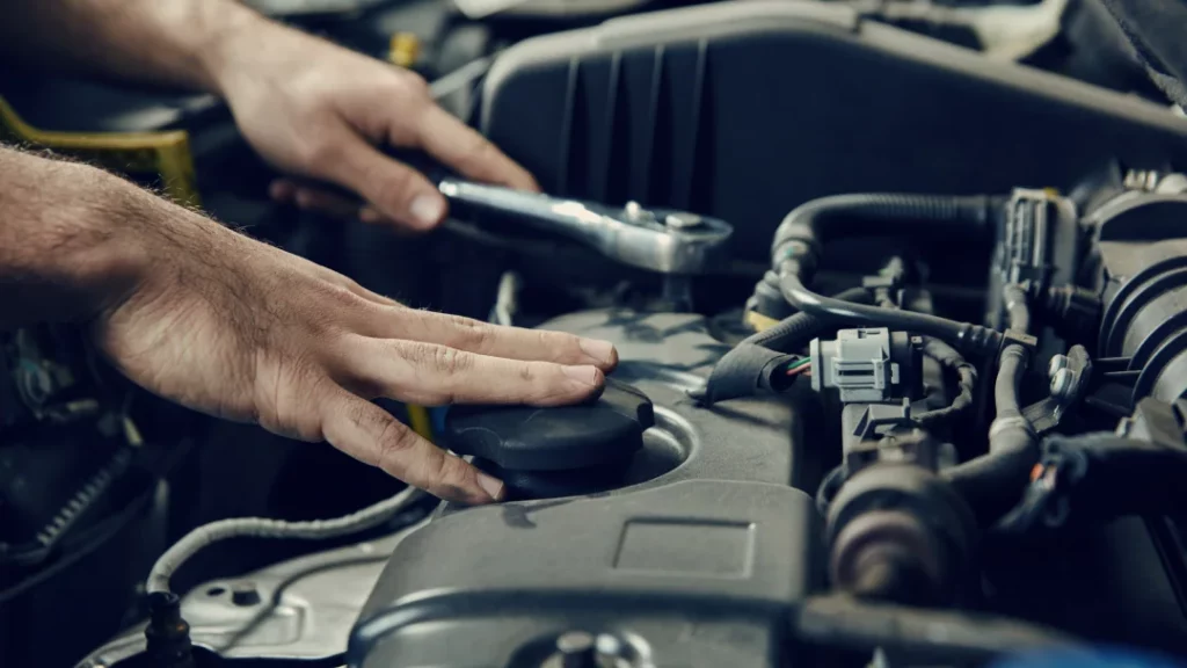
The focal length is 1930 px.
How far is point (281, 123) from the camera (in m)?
0.987
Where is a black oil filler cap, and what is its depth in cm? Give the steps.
Pixel: (553, 430)
Opposite edges: (446, 440), (653, 423)
Size in the image = sqrt((653 - 446)^2 + (440 - 423)^2) = 208 px
Physical size ≈ 7.3 cm
Distance = focal length * physical size / size in the image = 1930 * 7.3 / 208 = 67.7 cm
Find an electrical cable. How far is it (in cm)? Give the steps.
Pixel: (275, 532)
Opposite edges: (153, 566), (424, 492)
Size in the image = sqrt((424 - 153)^2 + (566 - 492)^2) = 281 px
Physical size ≈ 11.5 cm
Distance = focal length * physical size / size in the image = 1930 * 11.5 / 281 = 79.0 cm
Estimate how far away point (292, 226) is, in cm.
101.9
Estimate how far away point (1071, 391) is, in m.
0.691
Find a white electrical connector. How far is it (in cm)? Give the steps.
Pixel: (856, 365)
Opposite edges: (812, 360), (898, 371)
Size in the image = sqrt((898 - 812)^2 + (371 - 360)^2) = 87 px
Physical size ≈ 3.1 cm
Distance = focal length * physical size / size in the image = 1930 * 3.1 / 87 = 68.8 cm
